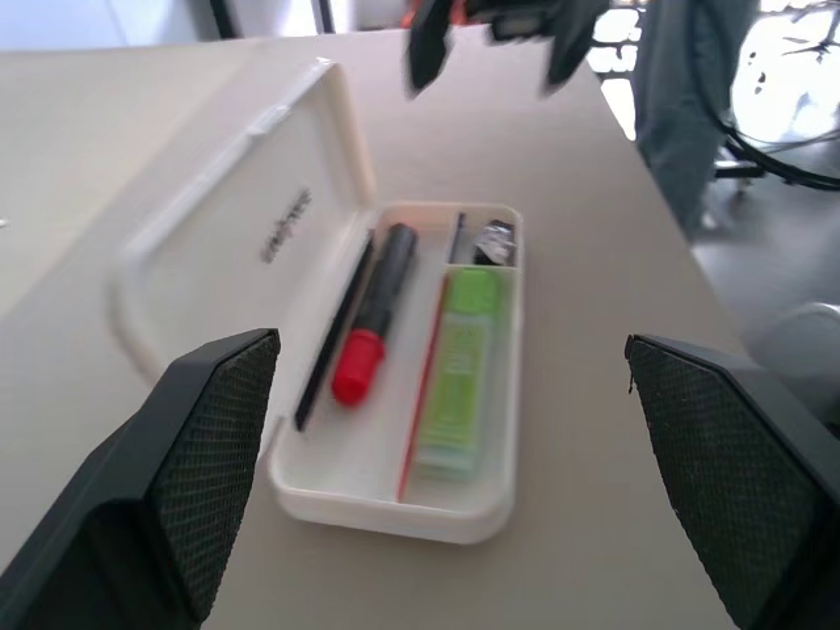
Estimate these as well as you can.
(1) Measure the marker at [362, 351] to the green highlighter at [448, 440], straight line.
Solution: Best guess: 0.060 m.
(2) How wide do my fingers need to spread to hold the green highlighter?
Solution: Best guess: 0.023 m.
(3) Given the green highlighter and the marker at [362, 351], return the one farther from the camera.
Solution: The marker, by depth.
